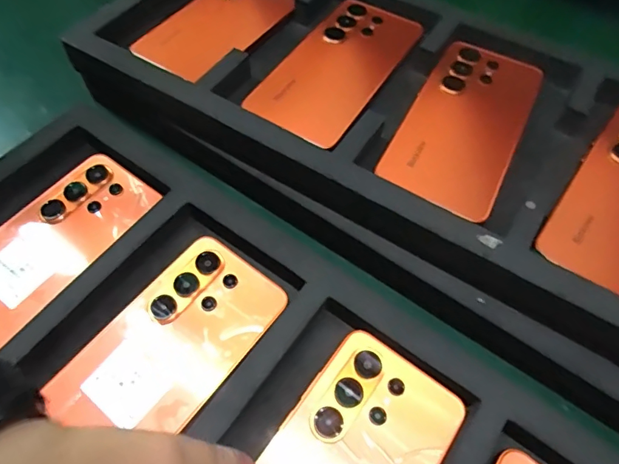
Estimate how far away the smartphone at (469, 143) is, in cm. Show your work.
Edge pixels: (501, 54), (428, 200)
Real span across the view ≈ 11.9 cm
Span in the image = √((501 − 428)² + (200 − 54)²) = 163 px
Focal length ≈ 460 px
Distance = focal length × real span ÷ span in the image = 460 × 11.9 ÷ 163 = 33.6 cm
